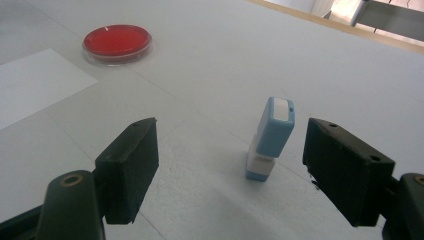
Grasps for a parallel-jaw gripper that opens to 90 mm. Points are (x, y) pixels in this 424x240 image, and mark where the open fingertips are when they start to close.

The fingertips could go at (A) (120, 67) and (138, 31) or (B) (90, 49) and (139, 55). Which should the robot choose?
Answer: A

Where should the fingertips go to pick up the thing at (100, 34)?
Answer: [[80, 54], [156, 42]]

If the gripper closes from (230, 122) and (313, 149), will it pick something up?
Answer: Yes

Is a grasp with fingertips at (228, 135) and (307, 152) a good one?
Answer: Yes

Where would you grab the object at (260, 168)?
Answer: [[239, 136], [298, 153]]

